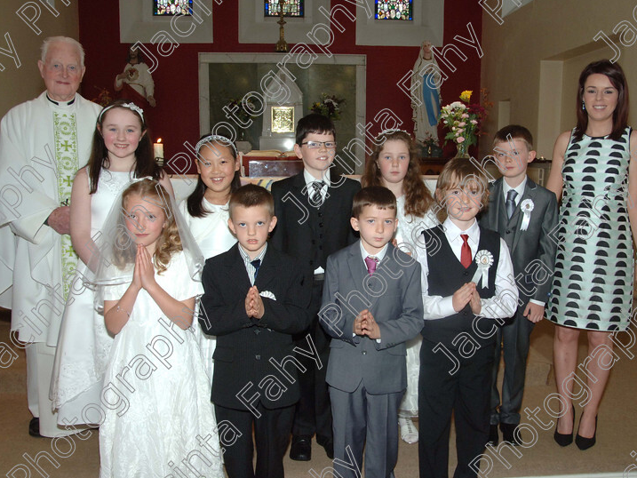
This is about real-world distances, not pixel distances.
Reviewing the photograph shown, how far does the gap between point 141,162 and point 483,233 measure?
4.85 feet

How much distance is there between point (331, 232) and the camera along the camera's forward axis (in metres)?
2.58

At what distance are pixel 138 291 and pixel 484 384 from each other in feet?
4.55

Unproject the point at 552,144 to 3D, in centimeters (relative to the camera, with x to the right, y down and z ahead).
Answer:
(331, -134, 793)

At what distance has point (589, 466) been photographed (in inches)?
102

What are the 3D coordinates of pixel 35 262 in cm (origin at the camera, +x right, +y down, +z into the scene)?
(-141, 12, 279)

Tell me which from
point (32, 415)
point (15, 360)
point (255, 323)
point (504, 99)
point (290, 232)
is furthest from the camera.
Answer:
point (504, 99)

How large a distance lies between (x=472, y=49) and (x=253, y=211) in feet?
33.2

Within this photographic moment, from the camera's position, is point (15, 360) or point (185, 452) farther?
point (15, 360)

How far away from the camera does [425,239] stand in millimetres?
2274

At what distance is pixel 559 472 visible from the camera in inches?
101

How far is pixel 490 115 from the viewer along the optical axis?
1000cm

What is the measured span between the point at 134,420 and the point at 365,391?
87cm

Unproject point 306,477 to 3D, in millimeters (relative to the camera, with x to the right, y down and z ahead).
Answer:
(-55, 1065, 2495)

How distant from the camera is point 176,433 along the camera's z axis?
2.13 m

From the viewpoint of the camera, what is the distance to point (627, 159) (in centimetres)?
253

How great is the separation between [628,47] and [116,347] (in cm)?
577

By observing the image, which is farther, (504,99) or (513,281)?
(504,99)

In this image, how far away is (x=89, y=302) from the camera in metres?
2.51

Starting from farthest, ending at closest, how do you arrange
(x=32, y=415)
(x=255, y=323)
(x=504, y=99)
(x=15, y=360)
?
(x=504, y=99) → (x=15, y=360) → (x=32, y=415) → (x=255, y=323)

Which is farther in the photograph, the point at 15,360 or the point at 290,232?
the point at 15,360

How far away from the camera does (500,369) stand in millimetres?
3790

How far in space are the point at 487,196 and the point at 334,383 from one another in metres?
0.95
